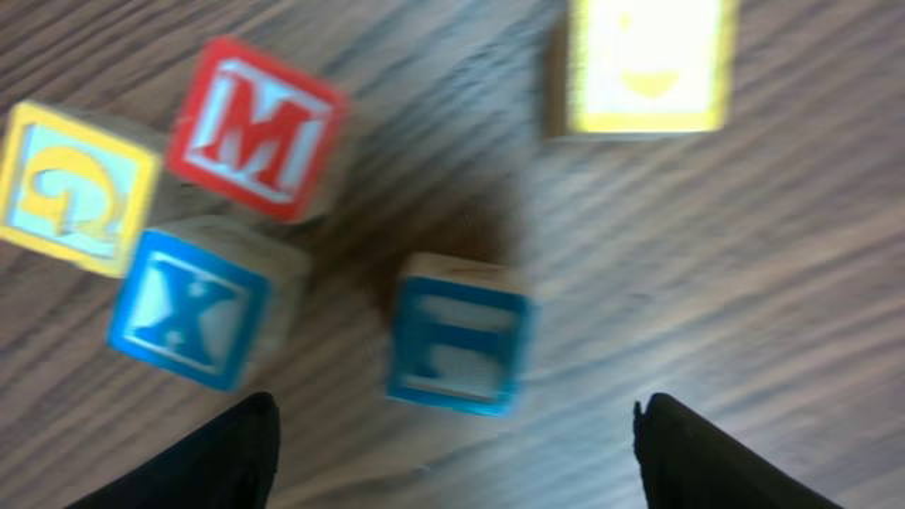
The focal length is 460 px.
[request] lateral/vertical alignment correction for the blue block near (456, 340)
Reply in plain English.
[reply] Move 1 millimeter right and 9 millimeters up to align with the blue block near (456, 340).
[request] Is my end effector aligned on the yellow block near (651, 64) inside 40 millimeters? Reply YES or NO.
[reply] NO
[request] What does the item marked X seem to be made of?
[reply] It seems to be made of wood with a painted face.
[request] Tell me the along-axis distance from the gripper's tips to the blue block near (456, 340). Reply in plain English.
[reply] It's 14 millimeters.
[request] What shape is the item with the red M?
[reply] A cube
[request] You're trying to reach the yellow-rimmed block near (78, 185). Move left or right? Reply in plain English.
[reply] Pretty sure it's left.
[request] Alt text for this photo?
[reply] Five letter blocks with red, blue and yellow borders sit on a wood-grain surface, with two black gripper tips at the bottom edge.
